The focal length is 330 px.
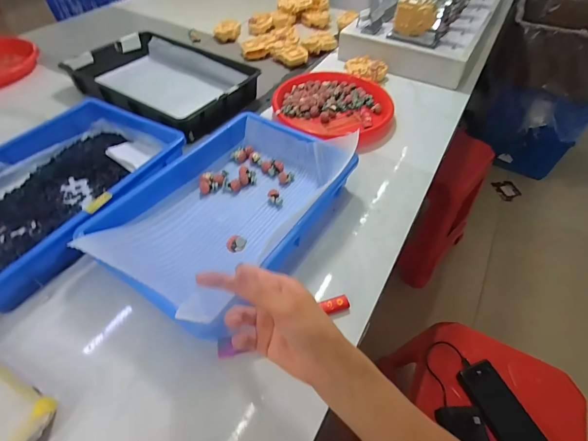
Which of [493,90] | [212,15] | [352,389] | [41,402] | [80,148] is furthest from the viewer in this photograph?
[493,90]

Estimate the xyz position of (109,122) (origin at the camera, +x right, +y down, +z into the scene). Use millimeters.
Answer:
(-362, -192, 643)

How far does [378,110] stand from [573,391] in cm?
69.0

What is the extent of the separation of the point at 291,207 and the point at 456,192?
84.1 cm

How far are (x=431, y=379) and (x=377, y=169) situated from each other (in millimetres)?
431

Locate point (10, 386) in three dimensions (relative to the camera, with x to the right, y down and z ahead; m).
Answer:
(-0.304, 0.178, 0.351)

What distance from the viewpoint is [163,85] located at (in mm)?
770

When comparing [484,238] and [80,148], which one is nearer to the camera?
[80,148]

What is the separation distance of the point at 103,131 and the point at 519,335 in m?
1.523

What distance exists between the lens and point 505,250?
4.760ft

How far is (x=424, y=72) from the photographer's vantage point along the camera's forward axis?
80.4 cm

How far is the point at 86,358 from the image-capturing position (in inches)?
14.90

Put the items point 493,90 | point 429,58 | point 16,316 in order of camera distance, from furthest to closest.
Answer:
point 493,90 → point 429,58 → point 16,316

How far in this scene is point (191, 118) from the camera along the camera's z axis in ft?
2.039

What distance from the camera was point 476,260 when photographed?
4.579 ft

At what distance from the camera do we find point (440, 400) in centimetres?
61.0

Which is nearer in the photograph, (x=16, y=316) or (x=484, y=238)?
(x=16, y=316)

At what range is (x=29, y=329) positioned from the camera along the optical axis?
1.313 ft

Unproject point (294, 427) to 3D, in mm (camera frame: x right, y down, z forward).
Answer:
(0, 216, 341)

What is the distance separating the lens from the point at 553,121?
1423 mm

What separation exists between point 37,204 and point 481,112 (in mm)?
1912

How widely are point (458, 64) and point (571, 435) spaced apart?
77.9cm

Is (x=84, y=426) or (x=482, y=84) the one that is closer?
(x=84, y=426)
